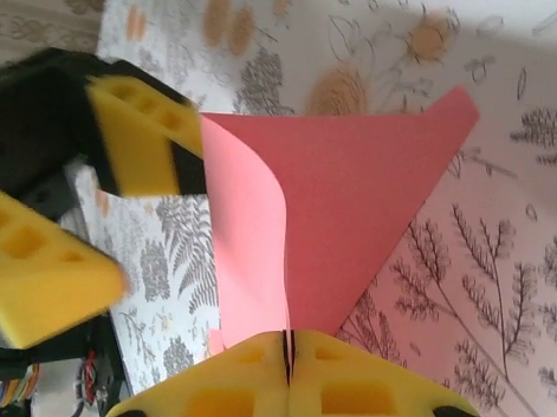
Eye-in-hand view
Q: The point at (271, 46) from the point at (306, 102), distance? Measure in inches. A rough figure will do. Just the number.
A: 2
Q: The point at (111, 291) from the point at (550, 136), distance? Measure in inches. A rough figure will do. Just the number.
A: 5
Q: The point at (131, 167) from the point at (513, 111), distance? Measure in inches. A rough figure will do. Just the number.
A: 6
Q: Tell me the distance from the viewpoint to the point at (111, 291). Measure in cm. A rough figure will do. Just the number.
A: 14
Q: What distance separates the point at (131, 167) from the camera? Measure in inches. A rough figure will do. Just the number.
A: 8
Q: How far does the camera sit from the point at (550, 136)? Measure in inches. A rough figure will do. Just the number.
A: 5
